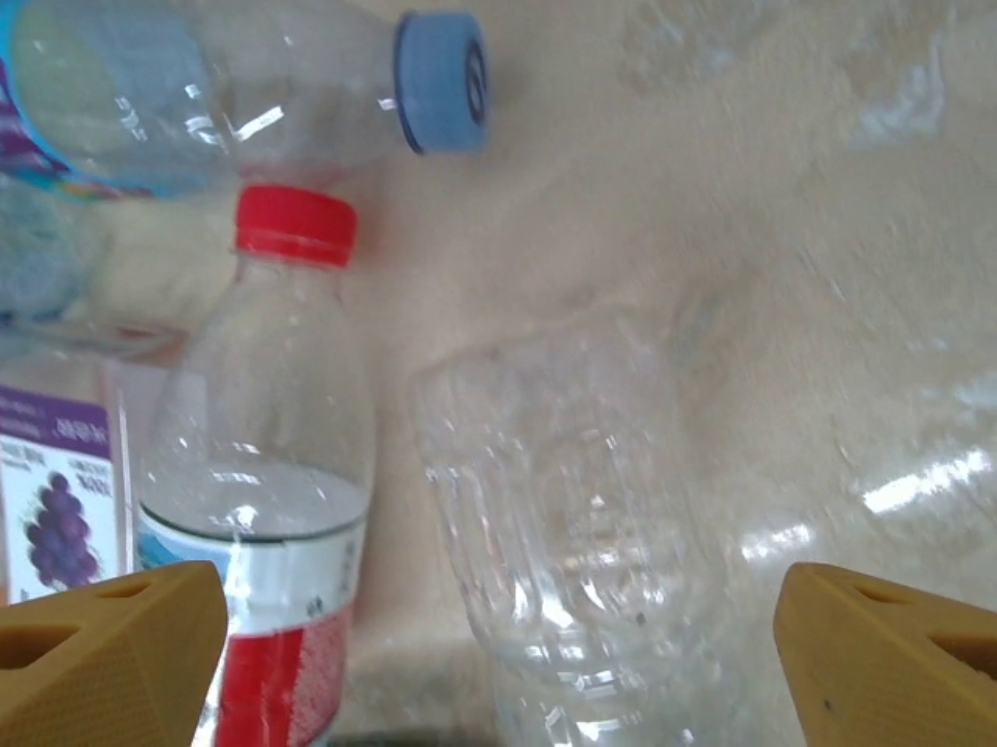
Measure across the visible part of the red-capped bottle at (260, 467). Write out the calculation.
Actual size ≈ 6.1 cm
Opposite edges: (146, 450), (372, 484)
Size in pixels = √((372 - 146)² + (484 - 450)²) = 229 px
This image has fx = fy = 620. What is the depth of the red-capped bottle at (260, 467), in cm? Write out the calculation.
Distance from the camera = focal length · actual size / size in pixels = 620 · 6.1 / 229 = 16.5 cm
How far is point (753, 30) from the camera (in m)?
0.147
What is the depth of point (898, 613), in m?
0.074
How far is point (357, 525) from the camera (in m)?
0.176
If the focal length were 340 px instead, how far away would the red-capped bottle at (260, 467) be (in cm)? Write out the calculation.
Distance from the camera = focal length · actual size / size in pixels = 340 · 6.1 / 229 = 9.1 cm
